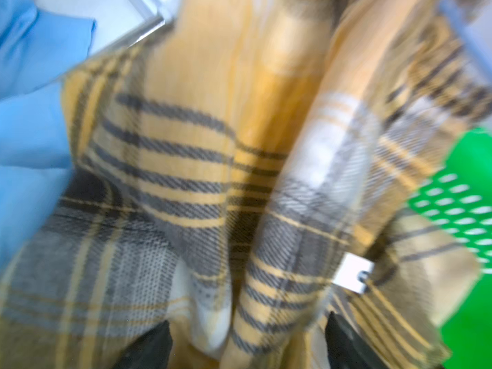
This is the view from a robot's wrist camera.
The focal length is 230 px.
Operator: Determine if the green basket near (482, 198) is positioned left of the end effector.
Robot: No
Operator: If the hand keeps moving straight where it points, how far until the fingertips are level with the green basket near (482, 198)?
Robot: ~0.042 metres
